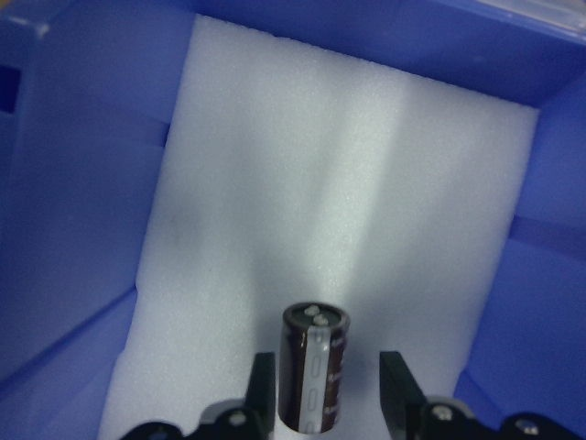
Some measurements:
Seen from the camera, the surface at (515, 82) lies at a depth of 19.0 cm.
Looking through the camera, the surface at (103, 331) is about 17.6 cm away.
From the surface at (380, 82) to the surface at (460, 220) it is 7.7 cm.
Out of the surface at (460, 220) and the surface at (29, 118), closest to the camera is the surface at (29, 118).
